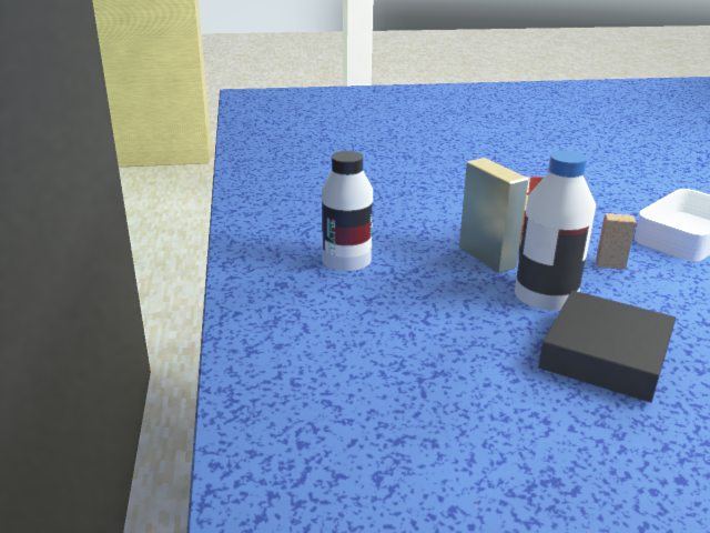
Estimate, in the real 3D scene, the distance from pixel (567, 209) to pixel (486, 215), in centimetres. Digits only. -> 11.0
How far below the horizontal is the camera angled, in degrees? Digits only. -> 29
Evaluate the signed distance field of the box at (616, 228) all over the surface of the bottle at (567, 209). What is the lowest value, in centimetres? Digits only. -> 5.3
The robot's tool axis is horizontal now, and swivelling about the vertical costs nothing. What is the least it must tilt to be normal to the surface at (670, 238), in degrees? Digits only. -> 0
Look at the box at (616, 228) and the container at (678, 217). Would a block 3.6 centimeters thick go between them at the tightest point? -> yep
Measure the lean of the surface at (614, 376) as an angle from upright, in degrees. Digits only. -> 0
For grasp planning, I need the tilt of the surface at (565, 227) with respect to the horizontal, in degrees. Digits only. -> 90
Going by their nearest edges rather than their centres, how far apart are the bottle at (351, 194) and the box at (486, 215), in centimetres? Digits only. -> 9.5
